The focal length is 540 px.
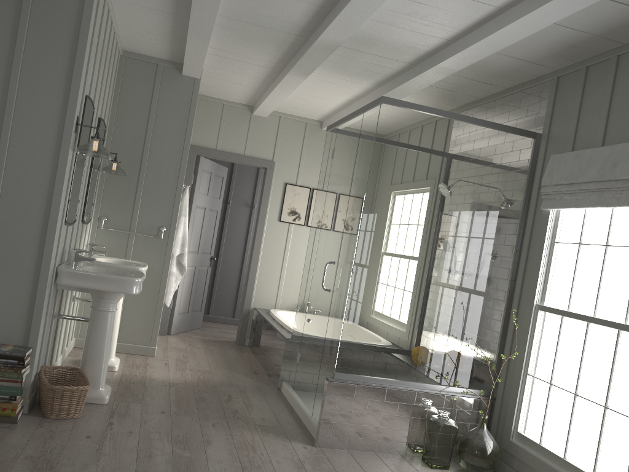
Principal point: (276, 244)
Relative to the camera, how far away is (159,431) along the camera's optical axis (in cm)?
340

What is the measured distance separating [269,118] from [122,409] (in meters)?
3.86

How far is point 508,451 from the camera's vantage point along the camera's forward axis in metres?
3.60

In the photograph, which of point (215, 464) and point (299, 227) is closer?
point (215, 464)

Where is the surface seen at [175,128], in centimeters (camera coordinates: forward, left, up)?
(514, 96, 110)

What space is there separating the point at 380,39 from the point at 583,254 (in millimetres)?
1918

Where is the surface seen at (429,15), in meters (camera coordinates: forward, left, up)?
(3.25, -0.92, 1.37)

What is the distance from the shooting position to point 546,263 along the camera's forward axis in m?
3.59

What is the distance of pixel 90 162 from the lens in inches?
165

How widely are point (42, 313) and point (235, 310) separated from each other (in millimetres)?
4498

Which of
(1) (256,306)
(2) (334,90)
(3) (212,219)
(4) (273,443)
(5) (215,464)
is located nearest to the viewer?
(5) (215,464)

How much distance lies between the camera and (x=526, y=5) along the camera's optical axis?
2.85 m

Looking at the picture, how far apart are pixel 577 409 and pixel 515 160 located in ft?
5.54

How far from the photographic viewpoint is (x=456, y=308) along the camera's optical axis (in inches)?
149

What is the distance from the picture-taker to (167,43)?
4.60m

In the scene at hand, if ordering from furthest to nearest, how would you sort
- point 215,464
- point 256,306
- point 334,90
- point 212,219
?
point 212,219
point 256,306
point 334,90
point 215,464

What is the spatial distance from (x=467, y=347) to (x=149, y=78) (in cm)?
362

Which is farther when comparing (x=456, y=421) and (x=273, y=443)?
(x=456, y=421)

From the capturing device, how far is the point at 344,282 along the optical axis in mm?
3712

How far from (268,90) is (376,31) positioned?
1929 millimetres

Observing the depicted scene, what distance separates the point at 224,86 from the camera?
568cm

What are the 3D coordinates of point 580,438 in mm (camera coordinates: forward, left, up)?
(3076, -1723, -1099)

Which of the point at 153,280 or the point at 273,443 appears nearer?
the point at 273,443
